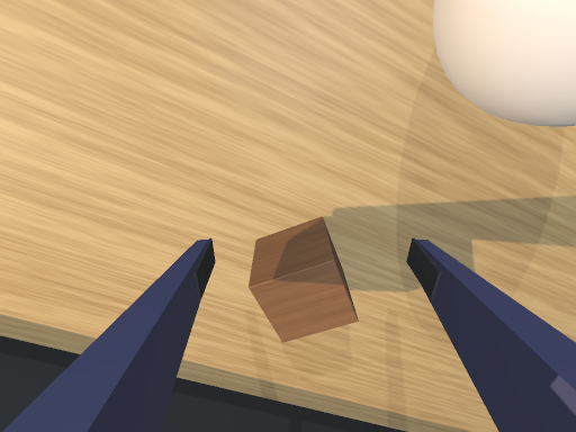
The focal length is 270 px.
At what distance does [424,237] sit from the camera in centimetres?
14.1

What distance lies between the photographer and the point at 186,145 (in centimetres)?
11.7

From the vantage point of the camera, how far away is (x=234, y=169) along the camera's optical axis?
0.123 meters

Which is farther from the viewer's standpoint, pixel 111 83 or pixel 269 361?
pixel 269 361

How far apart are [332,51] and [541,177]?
11.4 cm

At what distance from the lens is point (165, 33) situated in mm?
98

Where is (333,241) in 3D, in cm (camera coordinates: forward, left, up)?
(14.2, -2.4, -1.3)

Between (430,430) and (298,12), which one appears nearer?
(298,12)

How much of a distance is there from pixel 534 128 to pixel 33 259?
0.822ft

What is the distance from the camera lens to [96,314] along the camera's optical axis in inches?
6.43

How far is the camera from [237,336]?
0.175 metres

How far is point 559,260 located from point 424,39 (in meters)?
0.143

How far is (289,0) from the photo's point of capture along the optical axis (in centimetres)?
9.5

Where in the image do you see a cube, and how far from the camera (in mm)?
[300, 281], 107 mm

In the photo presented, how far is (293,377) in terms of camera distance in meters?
0.195

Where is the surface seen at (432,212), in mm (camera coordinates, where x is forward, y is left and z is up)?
(134, -72, 2)

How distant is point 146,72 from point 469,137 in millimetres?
136

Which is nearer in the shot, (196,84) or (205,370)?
(196,84)
